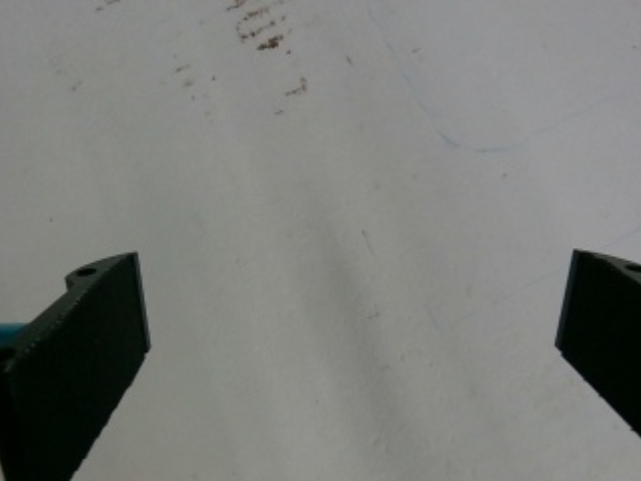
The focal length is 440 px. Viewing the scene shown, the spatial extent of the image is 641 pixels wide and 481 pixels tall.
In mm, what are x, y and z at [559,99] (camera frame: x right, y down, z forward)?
(137, -81, 253)

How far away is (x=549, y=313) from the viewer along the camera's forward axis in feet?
0.781

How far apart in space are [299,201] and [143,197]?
0.293 feet

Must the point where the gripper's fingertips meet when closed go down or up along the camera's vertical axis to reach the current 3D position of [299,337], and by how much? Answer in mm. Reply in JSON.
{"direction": "down", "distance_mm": 46}

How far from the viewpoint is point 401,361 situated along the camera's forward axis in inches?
9.21

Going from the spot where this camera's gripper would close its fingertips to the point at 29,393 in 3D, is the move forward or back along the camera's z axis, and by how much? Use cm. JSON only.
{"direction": "back", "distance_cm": 5.4}

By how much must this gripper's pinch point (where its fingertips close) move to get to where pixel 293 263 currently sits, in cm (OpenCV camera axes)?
(-2.0, 0.6, 12.7)

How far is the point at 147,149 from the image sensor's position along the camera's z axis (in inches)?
9.76

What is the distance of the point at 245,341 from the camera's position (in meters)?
0.235

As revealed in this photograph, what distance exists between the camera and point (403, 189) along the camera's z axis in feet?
0.806

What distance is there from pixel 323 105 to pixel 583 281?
0.189 m

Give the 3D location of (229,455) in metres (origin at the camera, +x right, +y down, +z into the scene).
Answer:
(-0.048, 0.114, 0.228)

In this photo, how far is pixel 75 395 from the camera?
69mm

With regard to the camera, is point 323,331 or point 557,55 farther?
point 557,55

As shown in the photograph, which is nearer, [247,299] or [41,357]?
[41,357]

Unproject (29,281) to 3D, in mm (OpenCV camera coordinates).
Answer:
(-164, 23, 238)

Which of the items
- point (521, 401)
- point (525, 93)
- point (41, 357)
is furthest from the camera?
point (525, 93)

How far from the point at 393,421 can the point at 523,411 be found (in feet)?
0.224

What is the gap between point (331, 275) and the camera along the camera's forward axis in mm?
239

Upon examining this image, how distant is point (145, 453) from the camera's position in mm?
228

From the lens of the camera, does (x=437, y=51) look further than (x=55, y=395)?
Yes

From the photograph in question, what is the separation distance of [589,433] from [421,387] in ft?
0.294

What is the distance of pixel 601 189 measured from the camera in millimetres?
247

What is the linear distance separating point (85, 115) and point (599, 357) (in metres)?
0.272

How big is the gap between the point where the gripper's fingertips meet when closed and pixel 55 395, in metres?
0.068

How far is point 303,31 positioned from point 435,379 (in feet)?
0.695

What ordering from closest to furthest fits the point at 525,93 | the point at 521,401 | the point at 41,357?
the point at 41,357
the point at 521,401
the point at 525,93
